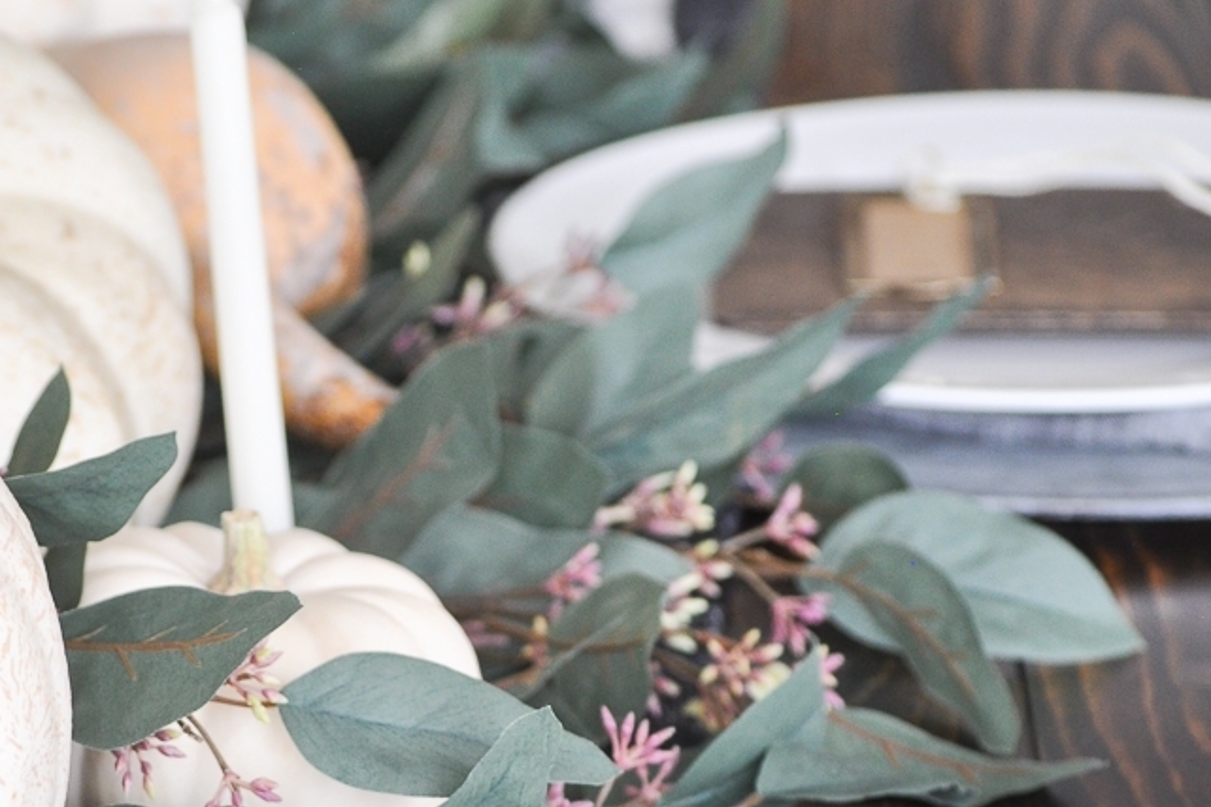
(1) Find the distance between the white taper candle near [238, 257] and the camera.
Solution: About 118.5 centimeters.
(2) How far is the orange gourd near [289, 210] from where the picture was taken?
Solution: About 145.3 centimeters.
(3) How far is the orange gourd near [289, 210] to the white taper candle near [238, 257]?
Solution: About 27.3 centimeters.
